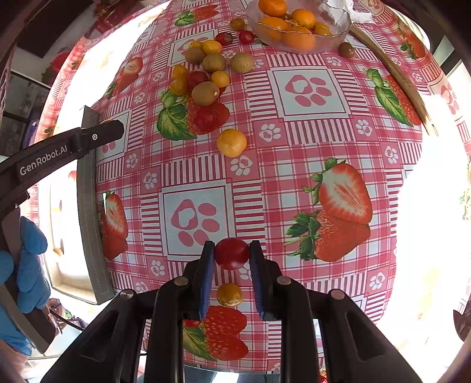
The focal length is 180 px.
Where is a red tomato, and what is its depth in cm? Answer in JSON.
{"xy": [232, 253], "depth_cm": 11.3}
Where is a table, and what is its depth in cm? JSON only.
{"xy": [309, 141], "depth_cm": 14.6}
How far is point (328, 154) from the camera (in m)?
0.141
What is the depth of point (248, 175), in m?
0.157
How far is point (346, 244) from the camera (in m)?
0.133
